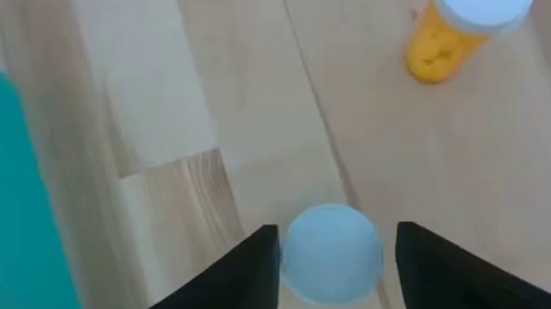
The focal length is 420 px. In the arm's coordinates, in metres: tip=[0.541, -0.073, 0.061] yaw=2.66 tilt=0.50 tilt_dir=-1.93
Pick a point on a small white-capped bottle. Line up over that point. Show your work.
Small white-capped bottle: pixel (329, 254)
Going straight down, the gripper lands at: (335, 242)
Gap right in the image ≈ -0.002 m
Gap up in the image ≈ -0.003 m
Image right, in the arm's axes = (cos(yaw), sin(yaw)) = (cos(2.66), sin(2.66)) = (-0.886, 0.463)
Image up, in the arm's axes = (-sin(yaw), cos(yaw)) = (-0.463, -0.886)
Move = gap right · image right + gap up · image up = -0.002 · (-0.886, 0.463) + (-0.003) · (-0.463, -0.886) = (0.003, 0.002) m
New position = tip + move = (0.541, -0.073) + (0.003, 0.002) = (0.544, -0.071) m
Distance to move = √(0.003² + 0.002²) = 0.004 m
Already lined up (within 0.02 m)? 0.004 < 0.02, so yes
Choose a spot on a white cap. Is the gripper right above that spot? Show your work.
White cap: pixel (478, 1)
Going straight down, the gripper lands at: (335, 242)
Gap right in the image ≈ 0.039 m
Gap up in the image ≈ 0.063 m
Image right, in the arm's axes = (cos(yaw), sin(yaw)) = (cos(2.66), sin(2.66)) = (-0.886, 0.463)
Image up, in the arm's axes = (-sin(yaw), cos(yaw)) = (-0.463, -0.886)
Move = gap right · image right + gap up · image up = 0.039 · (-0.886, 0.463) + 0.063 · (-0.463, -0.886) = (-0.064, -0.038) m
New position = tip + move = (0.541, -0.073) + (-0.064, -0.038) = (0.477, -0.111) m
Distance to move = √((-0.064)² + (-0.038)²) = 0.074 m
Lined up (within 0.02 m)? 0.074 ≥ 0.02, so no
